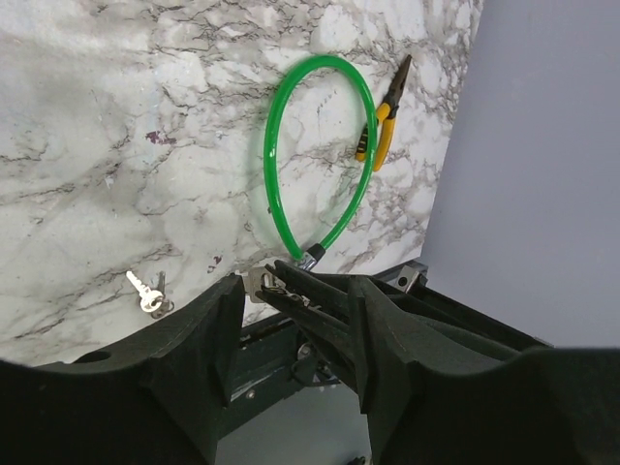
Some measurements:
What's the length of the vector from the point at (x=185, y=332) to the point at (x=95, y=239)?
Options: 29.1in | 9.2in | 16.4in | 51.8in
9.2in
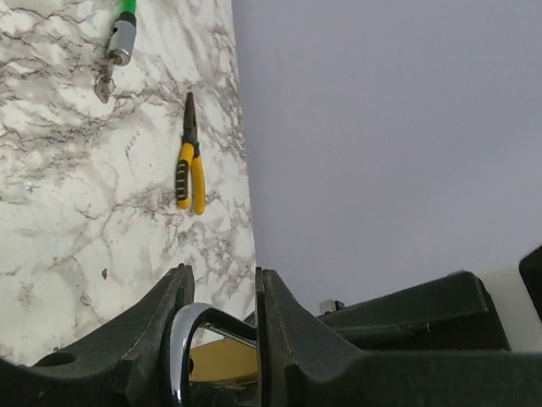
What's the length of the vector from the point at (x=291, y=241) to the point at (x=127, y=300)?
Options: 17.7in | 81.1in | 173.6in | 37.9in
17.7in
